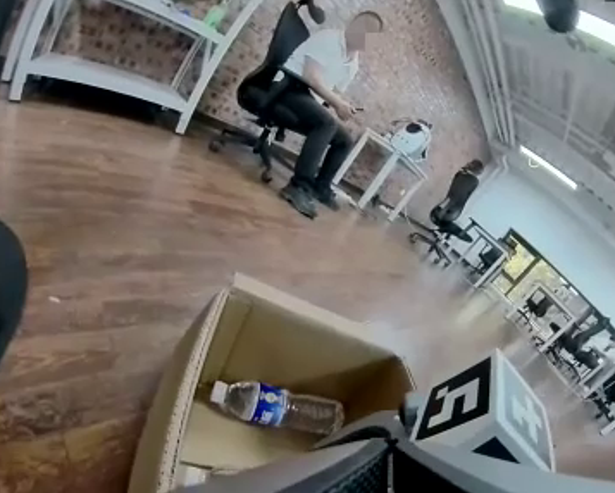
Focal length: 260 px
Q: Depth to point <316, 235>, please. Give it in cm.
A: about 133.8 cm
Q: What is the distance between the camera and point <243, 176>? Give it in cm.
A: about 153.5 cm
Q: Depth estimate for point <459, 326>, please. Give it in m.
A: about 1.359 m
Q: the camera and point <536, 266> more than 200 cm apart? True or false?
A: true
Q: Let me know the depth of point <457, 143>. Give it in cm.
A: about 415.6 cm
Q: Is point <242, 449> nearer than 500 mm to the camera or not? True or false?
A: true
